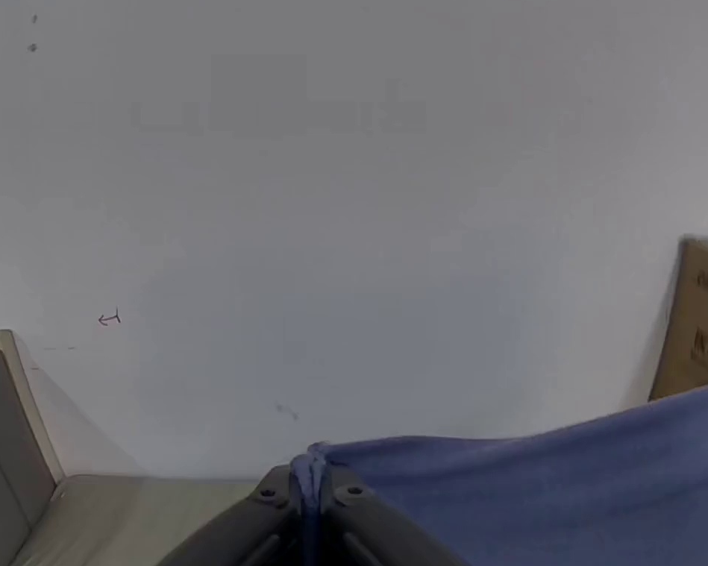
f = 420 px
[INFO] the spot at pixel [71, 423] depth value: 78 cm
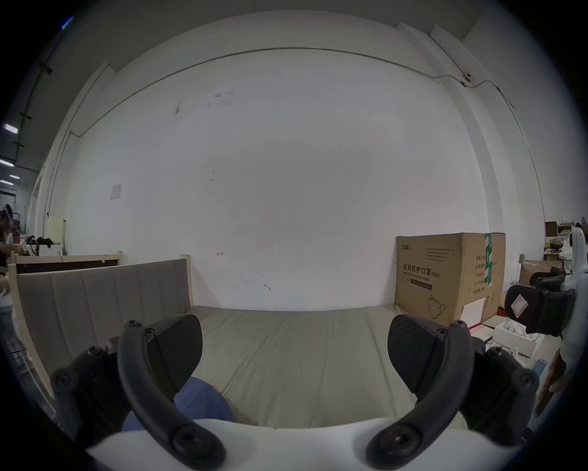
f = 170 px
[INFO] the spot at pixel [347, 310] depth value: 108 cm
